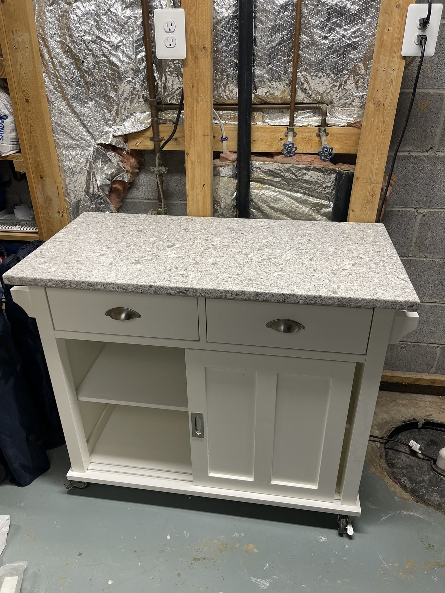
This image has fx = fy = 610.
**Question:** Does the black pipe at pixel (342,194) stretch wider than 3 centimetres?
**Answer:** yes

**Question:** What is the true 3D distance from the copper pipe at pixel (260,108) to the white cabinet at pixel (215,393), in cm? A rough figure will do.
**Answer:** Just about 81 centimetres.

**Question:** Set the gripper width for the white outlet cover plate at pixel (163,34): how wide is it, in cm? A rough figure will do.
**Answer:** The white outlet cover plate at pixel (163,34): about 8 centimetres.

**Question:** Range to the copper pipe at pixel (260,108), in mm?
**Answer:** That's 1721 millimetres.

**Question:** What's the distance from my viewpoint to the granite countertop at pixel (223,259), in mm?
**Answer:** About 1504 millimetres from the camera.

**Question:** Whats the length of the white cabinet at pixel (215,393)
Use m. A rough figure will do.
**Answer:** 0.84 metres or so.

